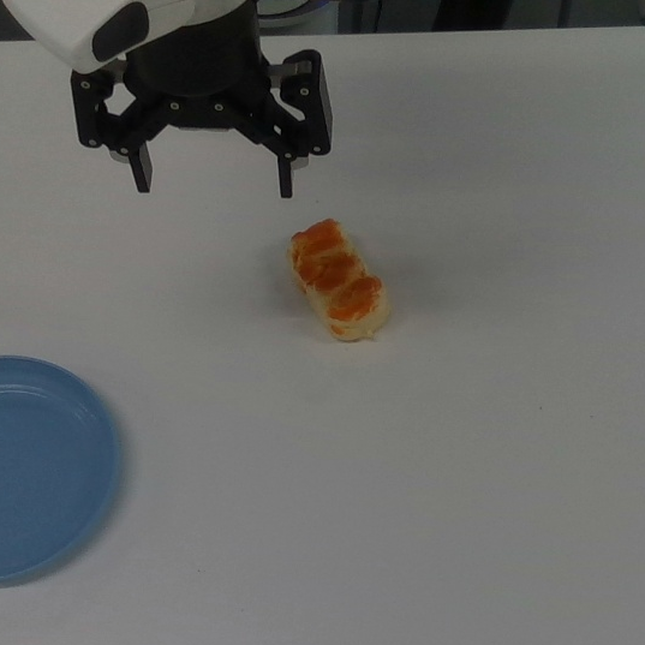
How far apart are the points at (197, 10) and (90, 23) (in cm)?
5.7
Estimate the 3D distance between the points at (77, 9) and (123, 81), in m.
0.116
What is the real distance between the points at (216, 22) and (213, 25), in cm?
0.3
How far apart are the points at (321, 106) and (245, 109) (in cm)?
4.5
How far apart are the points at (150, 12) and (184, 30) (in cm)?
3.6
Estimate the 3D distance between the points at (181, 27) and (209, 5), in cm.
2.7
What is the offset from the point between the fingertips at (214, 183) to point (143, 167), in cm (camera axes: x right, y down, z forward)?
-4.2, -0.5, -2.0
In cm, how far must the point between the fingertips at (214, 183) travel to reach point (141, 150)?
5.2
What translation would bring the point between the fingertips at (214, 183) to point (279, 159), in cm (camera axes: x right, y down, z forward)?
4.5, -0.5, -4.2
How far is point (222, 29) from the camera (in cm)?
54.3
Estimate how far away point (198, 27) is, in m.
0.540
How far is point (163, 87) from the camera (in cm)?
57.1
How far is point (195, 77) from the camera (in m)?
0.564
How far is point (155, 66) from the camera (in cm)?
55.9
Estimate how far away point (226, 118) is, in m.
0.615
